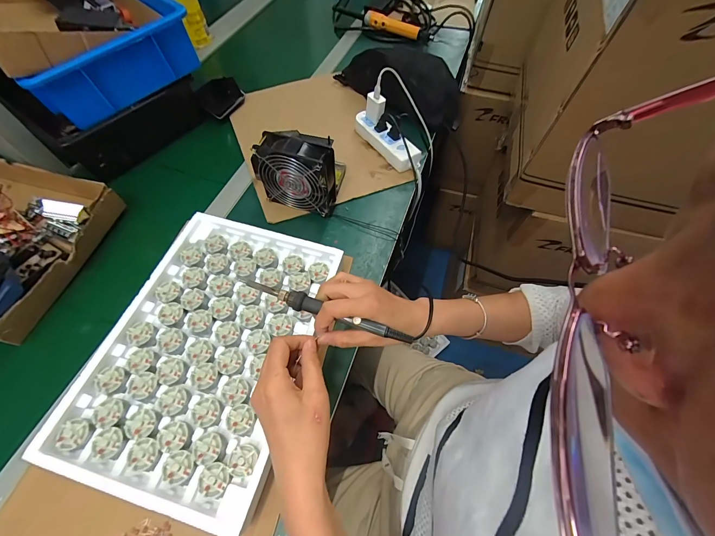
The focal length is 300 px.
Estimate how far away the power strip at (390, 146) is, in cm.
61.9
